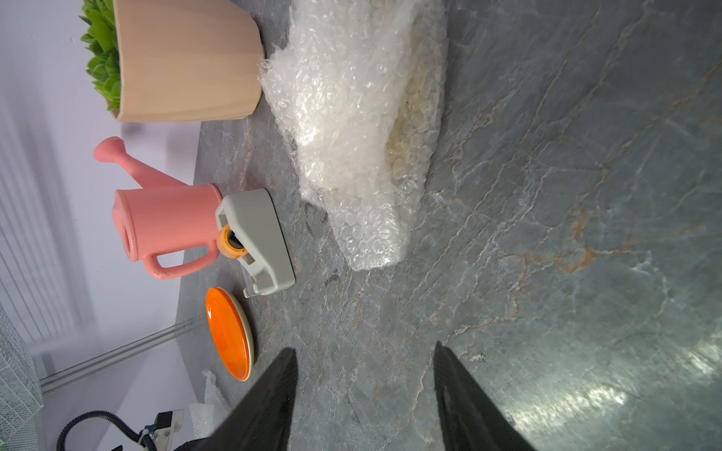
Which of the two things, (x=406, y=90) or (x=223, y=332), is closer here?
(x=406, y=90)

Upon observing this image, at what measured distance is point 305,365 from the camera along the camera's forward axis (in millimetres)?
311

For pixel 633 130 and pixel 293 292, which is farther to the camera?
pixel 293 292

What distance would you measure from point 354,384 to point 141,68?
0.316m

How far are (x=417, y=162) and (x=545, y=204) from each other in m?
0.070

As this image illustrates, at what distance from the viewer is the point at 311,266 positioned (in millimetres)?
272

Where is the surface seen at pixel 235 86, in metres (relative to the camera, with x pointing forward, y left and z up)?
(0.259, 0.127, 0.129)

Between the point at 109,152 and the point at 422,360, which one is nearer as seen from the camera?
the point at 422,360

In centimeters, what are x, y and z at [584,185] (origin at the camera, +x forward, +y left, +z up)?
(12.2, -10.8, 1.6)

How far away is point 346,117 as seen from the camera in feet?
0.552

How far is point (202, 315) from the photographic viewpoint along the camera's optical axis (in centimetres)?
58.1

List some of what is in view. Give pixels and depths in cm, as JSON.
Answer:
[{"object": "grey tape dispenser", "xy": [258, 237], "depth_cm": 28.2}, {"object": "orange dinner plate", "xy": [230, 337], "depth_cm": 44.2}]

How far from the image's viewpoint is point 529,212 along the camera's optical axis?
0.453ft

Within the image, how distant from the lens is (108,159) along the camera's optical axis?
0.362 meters

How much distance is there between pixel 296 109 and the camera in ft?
0.612

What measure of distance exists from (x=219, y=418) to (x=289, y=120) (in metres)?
0.681

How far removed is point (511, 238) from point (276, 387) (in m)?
0.137

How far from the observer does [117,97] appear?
8.77 inches
